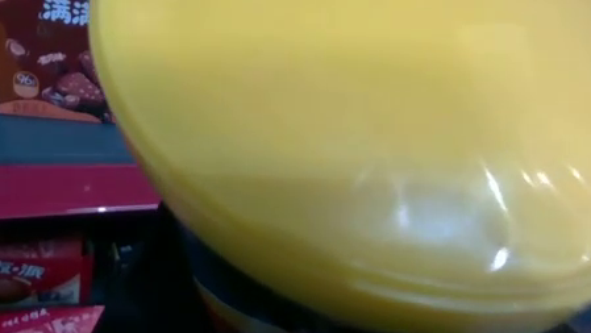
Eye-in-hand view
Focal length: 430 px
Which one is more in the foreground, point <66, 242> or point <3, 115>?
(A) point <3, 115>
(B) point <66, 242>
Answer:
A
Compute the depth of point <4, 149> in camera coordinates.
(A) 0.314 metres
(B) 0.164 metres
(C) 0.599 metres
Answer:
A
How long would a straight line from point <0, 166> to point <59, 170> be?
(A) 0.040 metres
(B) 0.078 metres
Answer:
A
